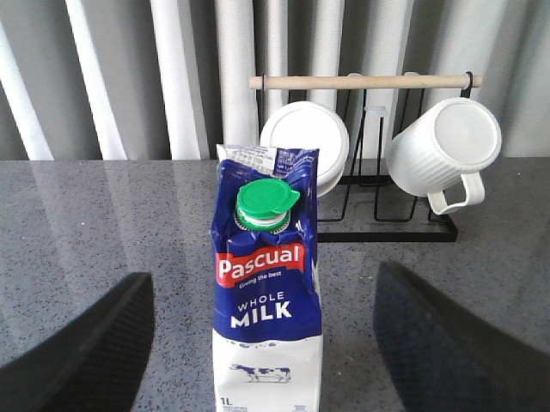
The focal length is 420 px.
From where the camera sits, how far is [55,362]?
0.228ft

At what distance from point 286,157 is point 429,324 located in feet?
0.60

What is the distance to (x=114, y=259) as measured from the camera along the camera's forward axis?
465mm

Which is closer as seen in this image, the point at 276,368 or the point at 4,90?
the point at 276,368

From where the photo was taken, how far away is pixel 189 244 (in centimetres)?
48.7

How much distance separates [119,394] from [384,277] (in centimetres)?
6.4

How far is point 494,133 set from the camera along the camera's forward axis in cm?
41.3

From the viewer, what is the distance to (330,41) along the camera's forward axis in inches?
20.79

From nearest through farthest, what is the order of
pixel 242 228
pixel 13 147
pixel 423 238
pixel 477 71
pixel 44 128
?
pixel 242 228
pixel 423 238
pixel 477 71
pixel 44 128
pixel 13 147

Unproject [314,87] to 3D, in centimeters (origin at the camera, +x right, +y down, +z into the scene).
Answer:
(4.1, -10.6, 44.5)

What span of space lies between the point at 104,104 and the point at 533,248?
578mm

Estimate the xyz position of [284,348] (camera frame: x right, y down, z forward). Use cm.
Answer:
(0.5, 9.7, 25.3)

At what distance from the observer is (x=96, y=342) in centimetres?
7.6

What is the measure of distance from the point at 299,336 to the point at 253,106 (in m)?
0.40

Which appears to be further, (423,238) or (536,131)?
(536,131)

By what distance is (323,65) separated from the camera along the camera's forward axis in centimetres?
54.6

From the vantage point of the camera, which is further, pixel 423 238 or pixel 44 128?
pixel 44 128

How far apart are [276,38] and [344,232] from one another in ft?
0.82

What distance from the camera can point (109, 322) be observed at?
0.267 ft

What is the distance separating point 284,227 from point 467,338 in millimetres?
156

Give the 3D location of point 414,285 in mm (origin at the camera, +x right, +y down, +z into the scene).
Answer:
(31, 22, 93)

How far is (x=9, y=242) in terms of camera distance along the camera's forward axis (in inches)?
19.31

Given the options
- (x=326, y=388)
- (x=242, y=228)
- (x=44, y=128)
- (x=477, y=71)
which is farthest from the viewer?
(x=44, y=128)
